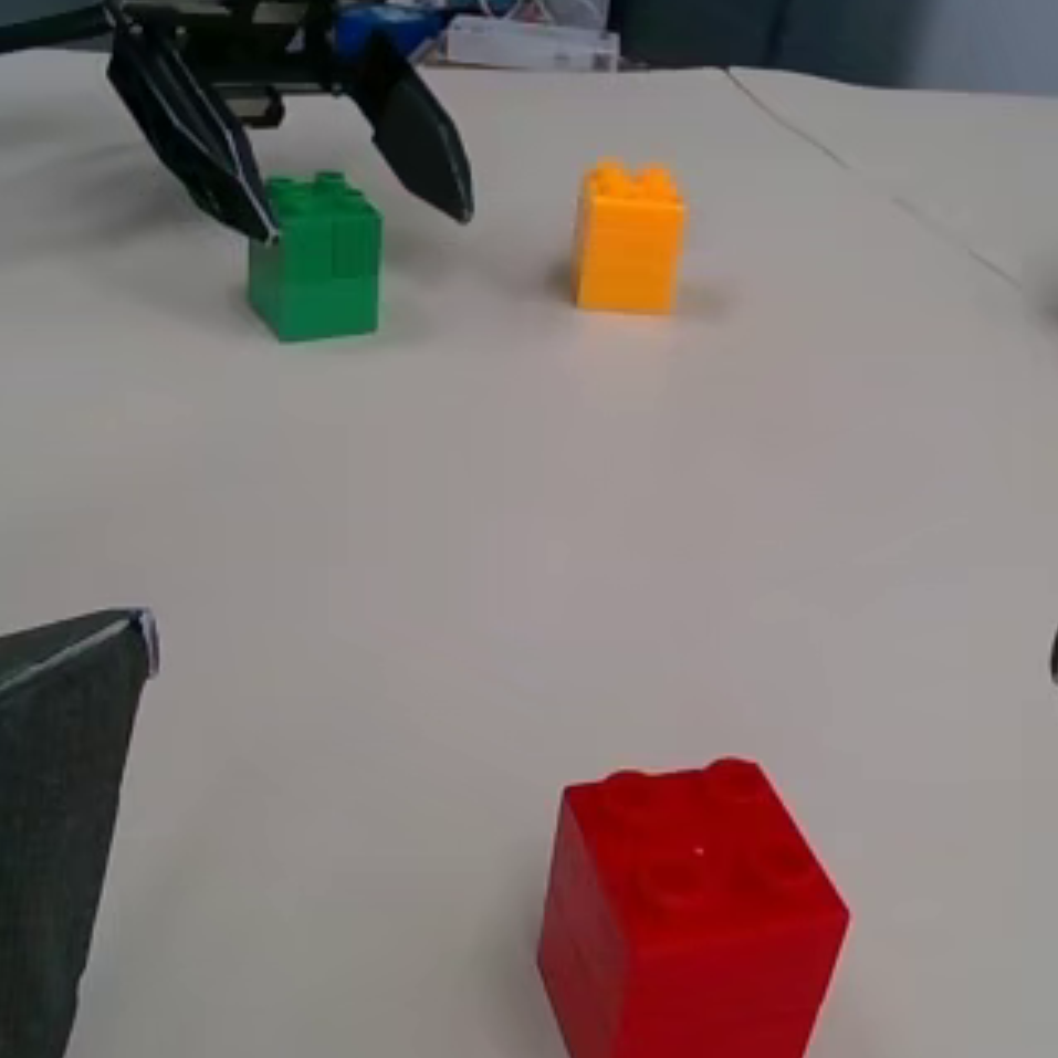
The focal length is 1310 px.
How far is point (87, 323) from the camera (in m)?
0.375
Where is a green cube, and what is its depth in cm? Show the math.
Position in the image: (313, 257)
Endpoints: (316, 177), (316, 339)
Span in the image = 339 - 177 = 162 px
Physical span ≈ 4.5 cm
Distance = focal length × physical span / span in the image = 1310 × 4.5 / 162 = 36.4 cm
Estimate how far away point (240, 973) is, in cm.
19.1
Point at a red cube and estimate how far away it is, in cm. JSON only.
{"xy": [694, 943], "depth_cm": 15.8}
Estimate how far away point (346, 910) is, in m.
0.203
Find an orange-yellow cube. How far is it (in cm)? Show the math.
Position in the image: (625, 233)
Endpoints: (620, 314), (637, 165)
Span in the image = √((637 - 620)² + (314 - 165)²) = 150 px
Physical span ≈ 4.7 cm
Distance = focal length × physical span / span in the image = 1310 × 4.7 / 150 = 41.0 cm
